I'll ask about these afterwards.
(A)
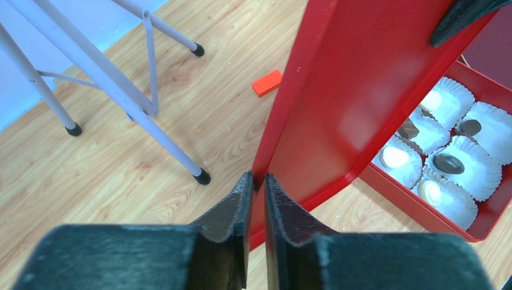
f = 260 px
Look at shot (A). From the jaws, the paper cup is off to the right as seen in the photo.
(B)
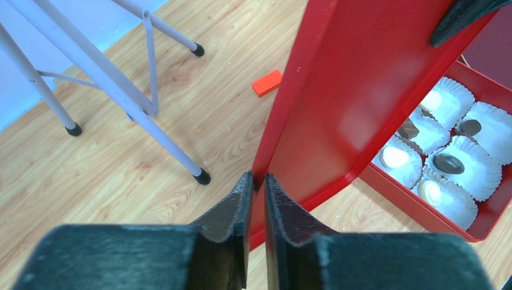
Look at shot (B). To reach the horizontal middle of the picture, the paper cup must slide left.
